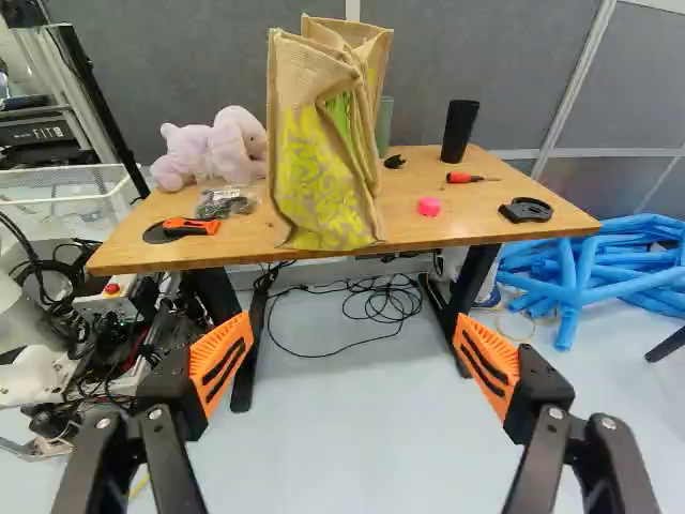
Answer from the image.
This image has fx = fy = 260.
the spot at pixel (140, 99) depth (from camera) (inches): 33.5
farther from lens, the table near (429, 230) or the black cup near (459, 132): black cup
distance the table near (429, 230) to the purple plush toy near (214, 148) (inches): 21.8
